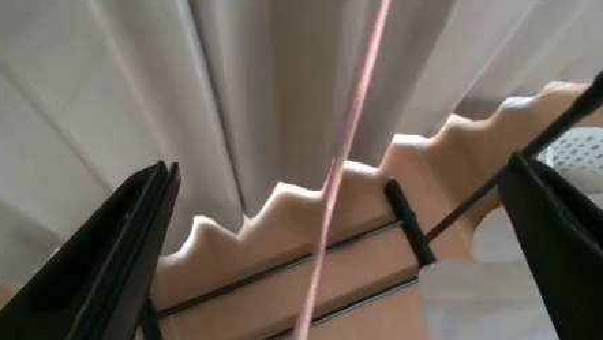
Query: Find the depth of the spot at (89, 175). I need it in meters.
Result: 0.790 m
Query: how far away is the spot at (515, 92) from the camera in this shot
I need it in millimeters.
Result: 1322 mm
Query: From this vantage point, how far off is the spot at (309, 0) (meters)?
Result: 0.637 m
